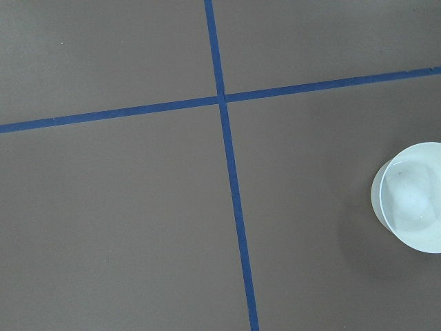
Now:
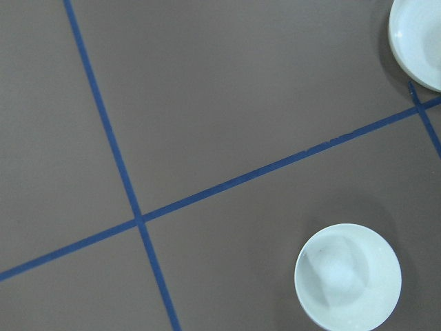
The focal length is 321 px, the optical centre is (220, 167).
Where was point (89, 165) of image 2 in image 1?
out of view
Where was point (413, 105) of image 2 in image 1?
out of view
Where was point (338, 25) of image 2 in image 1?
out of view
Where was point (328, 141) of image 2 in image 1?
out of view
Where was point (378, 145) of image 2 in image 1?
out of view
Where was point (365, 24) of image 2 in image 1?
out of view
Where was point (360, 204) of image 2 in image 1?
out of view
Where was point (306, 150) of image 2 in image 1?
out of view
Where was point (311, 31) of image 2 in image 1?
out of view
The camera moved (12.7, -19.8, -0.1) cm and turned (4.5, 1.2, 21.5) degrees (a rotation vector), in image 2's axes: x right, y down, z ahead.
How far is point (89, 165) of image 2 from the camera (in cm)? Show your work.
Same point in image 1: out of view, so can't triangulate
Depth by eye ≈ 41.0 cm
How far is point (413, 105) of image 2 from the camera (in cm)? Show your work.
Same point in image 1: out of view, so can't triangulate
Depth by eye ≈ 42.2 cm
